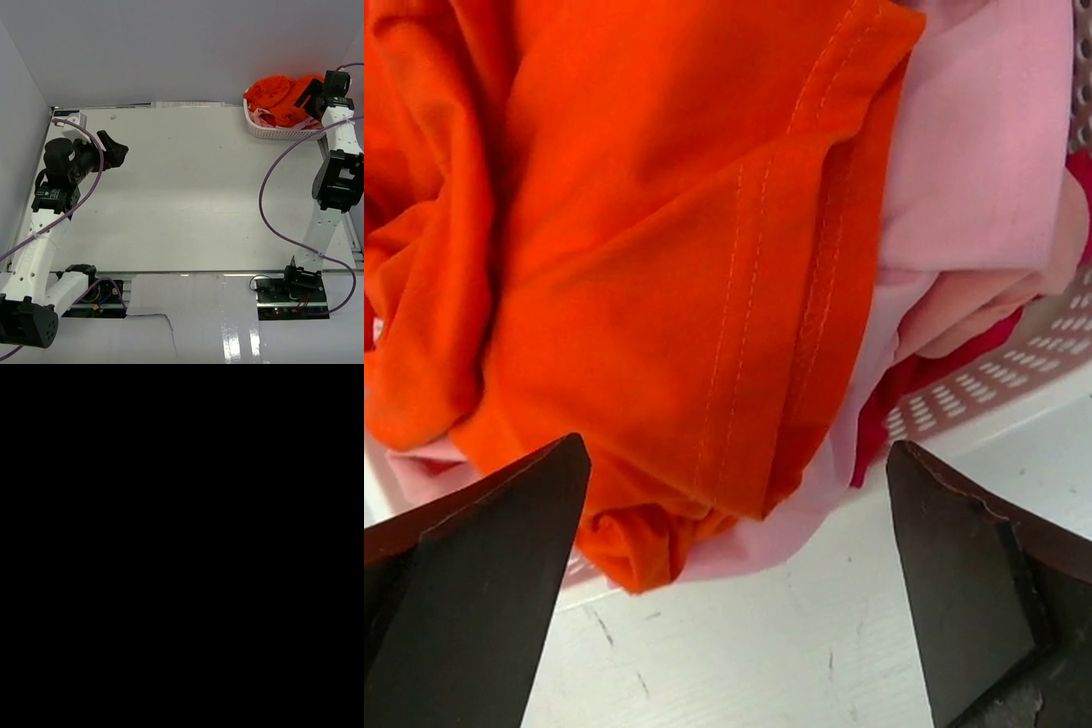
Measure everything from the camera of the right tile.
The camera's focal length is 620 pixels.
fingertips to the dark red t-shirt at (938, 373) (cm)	13.4
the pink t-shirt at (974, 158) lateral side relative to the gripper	right
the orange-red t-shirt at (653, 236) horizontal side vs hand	left
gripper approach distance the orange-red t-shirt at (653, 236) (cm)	5.0
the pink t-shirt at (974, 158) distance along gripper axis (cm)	7.7
